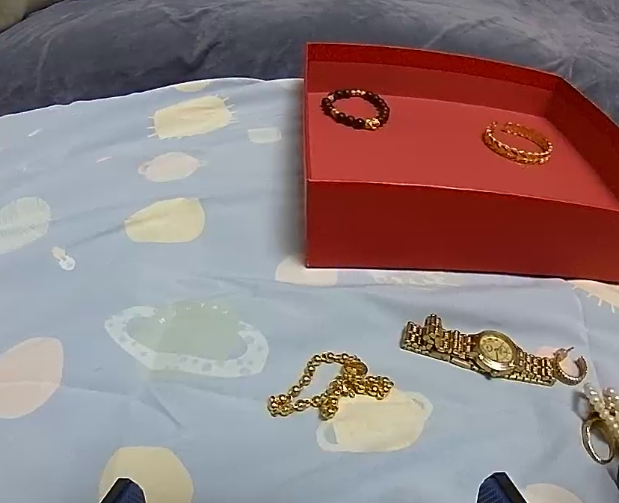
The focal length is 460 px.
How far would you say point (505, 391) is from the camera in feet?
0.569

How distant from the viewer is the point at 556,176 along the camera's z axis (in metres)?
0.318

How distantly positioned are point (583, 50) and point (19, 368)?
104.4 centimetres

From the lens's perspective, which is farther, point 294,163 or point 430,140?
point 430,140

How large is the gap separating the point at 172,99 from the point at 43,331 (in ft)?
0.828

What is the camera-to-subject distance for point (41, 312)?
0.196 meters

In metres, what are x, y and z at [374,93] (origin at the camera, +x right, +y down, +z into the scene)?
(0.056, -0.145, 0.400)

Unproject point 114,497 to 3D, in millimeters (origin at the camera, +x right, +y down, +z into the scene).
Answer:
(-46, 55, 90)

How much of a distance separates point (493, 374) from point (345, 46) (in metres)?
0.305

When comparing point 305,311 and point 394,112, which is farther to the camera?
point 394,112

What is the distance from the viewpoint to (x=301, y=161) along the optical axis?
0.303 meters

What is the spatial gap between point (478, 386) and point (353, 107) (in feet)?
0.885

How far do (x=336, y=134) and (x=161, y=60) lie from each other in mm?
599

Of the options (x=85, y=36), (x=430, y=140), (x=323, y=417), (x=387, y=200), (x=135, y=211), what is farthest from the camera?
(x=85, y=36)

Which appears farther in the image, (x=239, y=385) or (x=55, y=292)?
(x=55, y=292)

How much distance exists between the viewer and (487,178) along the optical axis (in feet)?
0.997

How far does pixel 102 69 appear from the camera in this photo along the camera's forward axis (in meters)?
0.780

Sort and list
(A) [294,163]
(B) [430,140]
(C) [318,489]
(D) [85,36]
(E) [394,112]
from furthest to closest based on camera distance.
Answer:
(D) [85,36] → (E) [394,112] → (B) [430,140] → (A) [294,163] → (C) [318,489]

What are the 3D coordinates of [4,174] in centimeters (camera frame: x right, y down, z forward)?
(-23.4, -7.4, 30.3)

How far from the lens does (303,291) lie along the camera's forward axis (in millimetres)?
211

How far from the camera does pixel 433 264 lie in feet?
0.731

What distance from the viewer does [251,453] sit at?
0.488 ft

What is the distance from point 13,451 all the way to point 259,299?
12.5cm
